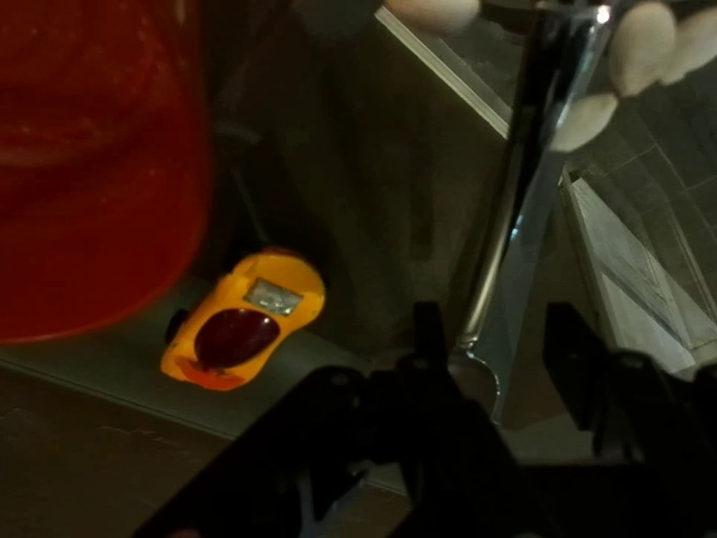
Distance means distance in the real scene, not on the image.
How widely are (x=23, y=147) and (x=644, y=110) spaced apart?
5.96 inches

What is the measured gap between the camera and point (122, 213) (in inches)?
4.86

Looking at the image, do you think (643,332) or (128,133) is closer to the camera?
(128,133)

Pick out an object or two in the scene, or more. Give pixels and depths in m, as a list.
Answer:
- spoon [514,179]: 0.129 m
- car [245,320]: 0.171 m

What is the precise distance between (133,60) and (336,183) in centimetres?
6.2

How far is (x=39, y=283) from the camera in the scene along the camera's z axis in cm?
12.5

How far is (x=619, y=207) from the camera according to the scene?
0.507ft

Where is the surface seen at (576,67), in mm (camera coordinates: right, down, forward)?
(44, -41, 108)

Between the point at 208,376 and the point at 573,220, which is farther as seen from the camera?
the point at 208,376

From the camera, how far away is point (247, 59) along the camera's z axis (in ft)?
0.45

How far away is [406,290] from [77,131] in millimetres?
111

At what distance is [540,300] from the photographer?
0.19 m

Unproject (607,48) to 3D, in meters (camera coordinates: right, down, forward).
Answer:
(0.050, -0.044, 0.107)

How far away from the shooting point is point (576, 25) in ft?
0.34

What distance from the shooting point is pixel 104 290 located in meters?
0.12

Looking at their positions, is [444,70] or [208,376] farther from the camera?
[208,376]

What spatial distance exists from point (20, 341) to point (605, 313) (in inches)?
6.87

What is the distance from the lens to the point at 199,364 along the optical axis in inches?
7.23
